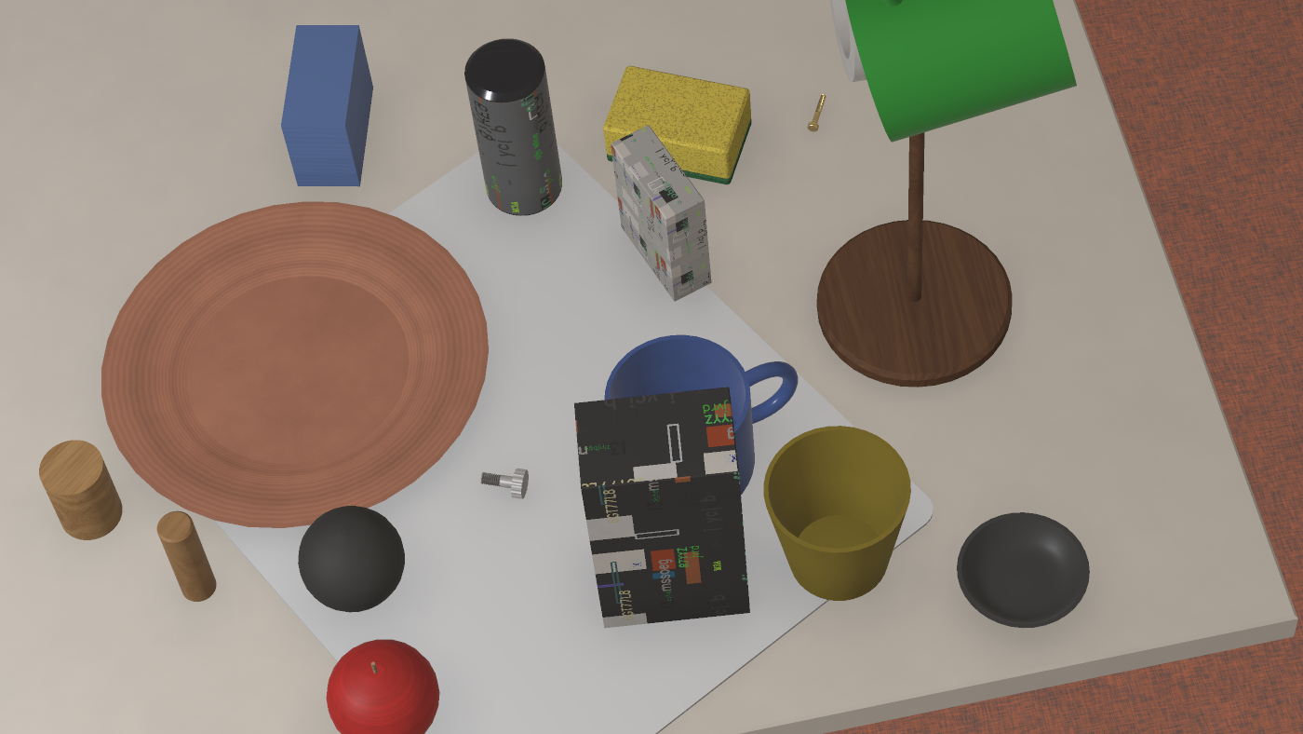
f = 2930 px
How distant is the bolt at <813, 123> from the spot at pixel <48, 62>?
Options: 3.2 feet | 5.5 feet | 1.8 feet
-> 1.8 feet
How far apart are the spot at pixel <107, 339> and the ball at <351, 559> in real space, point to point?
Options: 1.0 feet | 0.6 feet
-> 1.0 feet
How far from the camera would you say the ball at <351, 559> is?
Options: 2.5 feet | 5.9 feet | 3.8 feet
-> 5.9 feet
